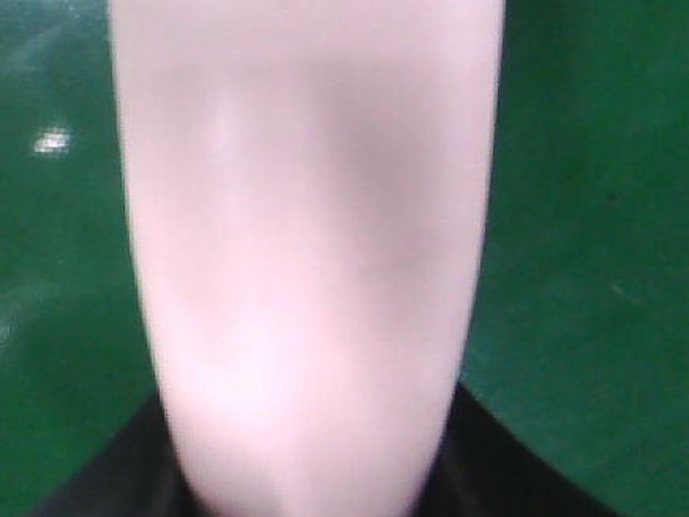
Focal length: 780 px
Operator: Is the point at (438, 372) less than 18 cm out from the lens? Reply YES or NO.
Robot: YES
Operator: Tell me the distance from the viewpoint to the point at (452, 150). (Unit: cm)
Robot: about 8.4 cm
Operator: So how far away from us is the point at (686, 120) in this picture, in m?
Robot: about 0.147 m
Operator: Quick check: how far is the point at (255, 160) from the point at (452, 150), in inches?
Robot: about 0.8 in
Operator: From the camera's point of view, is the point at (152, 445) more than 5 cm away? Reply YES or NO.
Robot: YES
